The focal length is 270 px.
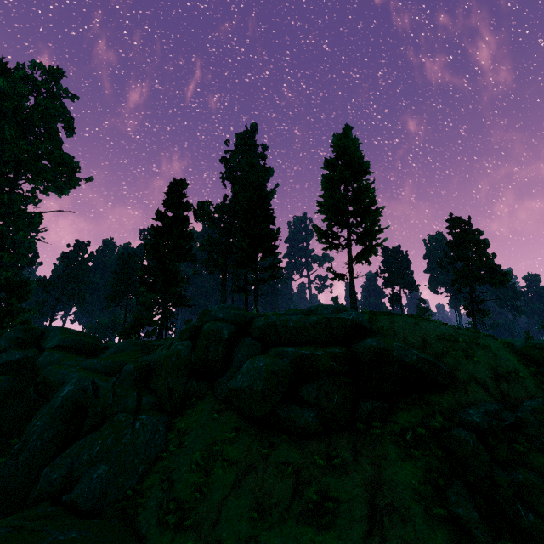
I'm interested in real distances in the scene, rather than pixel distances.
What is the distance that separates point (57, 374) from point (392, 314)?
1816 cm

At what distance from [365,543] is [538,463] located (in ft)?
17.5

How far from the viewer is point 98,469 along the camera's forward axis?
35.1 ft

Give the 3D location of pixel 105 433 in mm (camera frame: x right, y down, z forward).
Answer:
(-7188, 7004, 11766)

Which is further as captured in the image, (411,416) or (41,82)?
(41,82)

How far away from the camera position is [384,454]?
8078mm

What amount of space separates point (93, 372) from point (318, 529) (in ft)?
45.4

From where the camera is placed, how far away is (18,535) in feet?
22.1

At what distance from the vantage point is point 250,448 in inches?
376

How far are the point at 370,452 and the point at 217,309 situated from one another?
964 cm

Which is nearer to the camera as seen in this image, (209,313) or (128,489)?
(128,489)

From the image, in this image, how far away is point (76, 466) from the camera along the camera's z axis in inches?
434

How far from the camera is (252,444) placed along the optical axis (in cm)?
961

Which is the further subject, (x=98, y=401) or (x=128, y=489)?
(x=98, y=401)

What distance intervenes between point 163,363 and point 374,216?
15790mm

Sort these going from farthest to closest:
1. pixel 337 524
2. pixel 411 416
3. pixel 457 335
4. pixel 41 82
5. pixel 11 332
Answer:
pixel 41 82 → pixel 11 332 → pixel 457 335 → pixel 411 416 → pixel 337 524

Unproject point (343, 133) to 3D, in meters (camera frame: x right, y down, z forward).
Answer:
(6.04, -11.70, 22.89)

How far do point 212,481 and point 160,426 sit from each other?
3.83 m

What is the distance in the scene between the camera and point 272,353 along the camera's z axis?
11.6 meters

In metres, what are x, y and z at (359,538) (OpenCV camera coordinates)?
(2.16, 6.54, 6.68)

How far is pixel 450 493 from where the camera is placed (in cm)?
692

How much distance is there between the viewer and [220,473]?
9266 millimetres

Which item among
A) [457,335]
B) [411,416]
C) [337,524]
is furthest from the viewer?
[457,335]
